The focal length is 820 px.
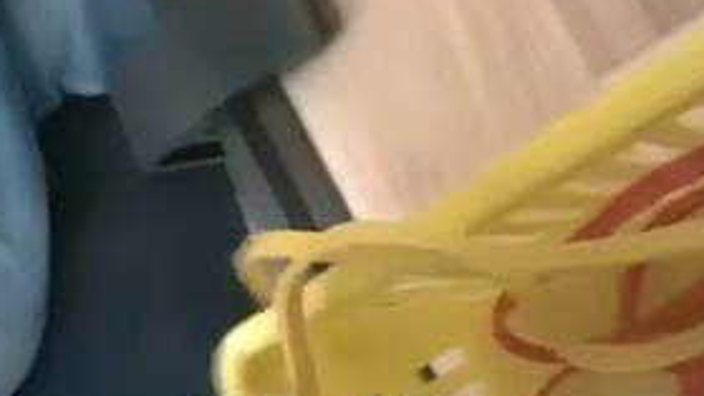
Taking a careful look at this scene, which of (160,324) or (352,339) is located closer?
(352,339)

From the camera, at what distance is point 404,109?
16.1 centimetres

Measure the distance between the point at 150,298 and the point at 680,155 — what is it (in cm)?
52.4

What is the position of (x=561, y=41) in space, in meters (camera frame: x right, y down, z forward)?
(0.035, -0.026, 0.145)

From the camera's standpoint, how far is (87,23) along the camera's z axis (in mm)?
480

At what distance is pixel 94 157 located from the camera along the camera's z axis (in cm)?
58.2

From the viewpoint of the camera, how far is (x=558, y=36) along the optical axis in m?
0.145

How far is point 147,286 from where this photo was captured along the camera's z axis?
0.601 metres

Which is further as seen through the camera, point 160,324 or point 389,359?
point 160,324

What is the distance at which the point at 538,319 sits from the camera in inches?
5.40

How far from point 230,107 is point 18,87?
37.6 cm

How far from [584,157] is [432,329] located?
4.5 centimetres

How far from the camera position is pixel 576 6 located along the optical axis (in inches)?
5.62

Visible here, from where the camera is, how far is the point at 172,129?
183 mm

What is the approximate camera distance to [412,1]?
15.8 cm

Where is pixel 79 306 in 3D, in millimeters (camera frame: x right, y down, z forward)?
(-214, 85, 620)

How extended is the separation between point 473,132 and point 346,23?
0.110 feet

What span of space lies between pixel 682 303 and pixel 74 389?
59.8 centimetres

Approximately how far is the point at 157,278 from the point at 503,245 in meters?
0.521

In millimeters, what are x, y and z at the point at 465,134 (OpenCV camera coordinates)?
(20, -11, 156)
